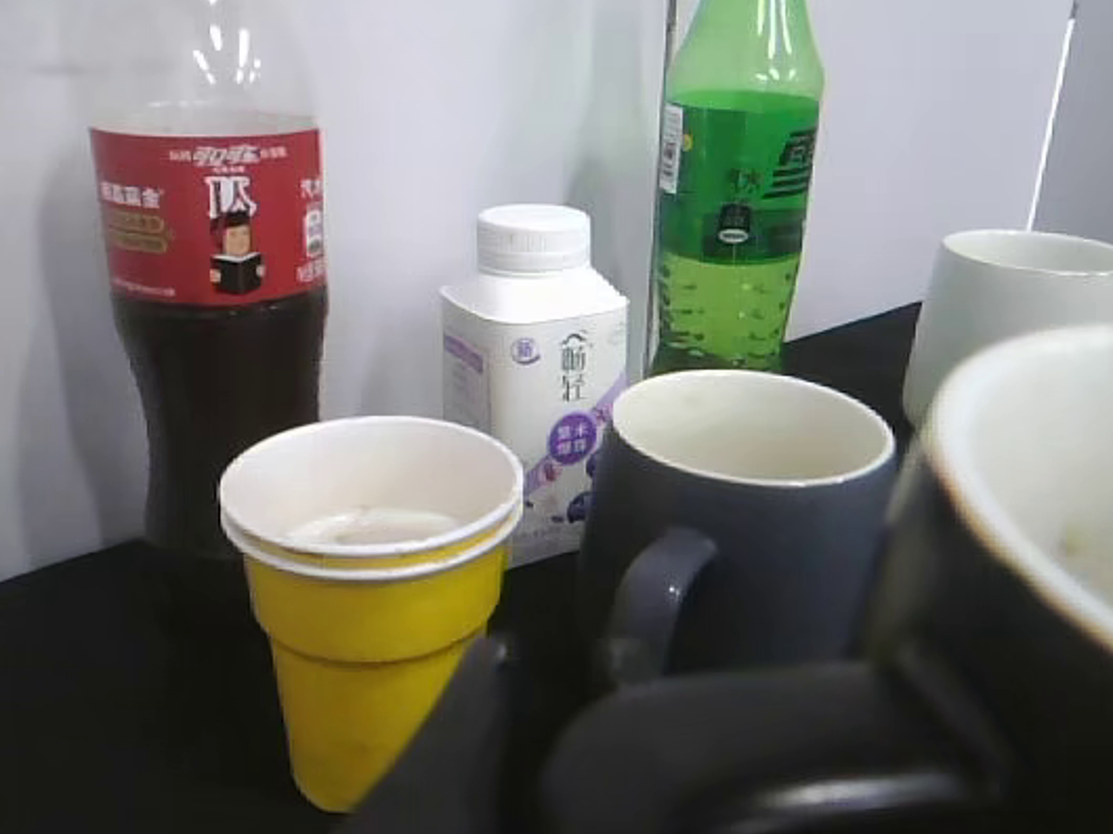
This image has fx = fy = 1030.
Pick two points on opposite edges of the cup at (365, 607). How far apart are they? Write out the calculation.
Actual span ≈ 5.7 cm
Edges: (266, 635), (503, 568)
Span in the image = √((503 - 266)² + (635 - 568)²) = 246 px
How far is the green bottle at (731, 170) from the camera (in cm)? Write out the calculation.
Actual span ≈ 5.9 cm
Edges: (659, 162), (809, 180)
Span in the image = √((809 - 659)² + (180 - 162)²) = 151 px
Depth = focal length · actual span / span in the image = 1030 · 5.9 / 151 = 40.2 cm
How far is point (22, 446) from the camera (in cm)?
35.0
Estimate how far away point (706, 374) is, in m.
0.319
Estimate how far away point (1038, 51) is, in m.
0.729
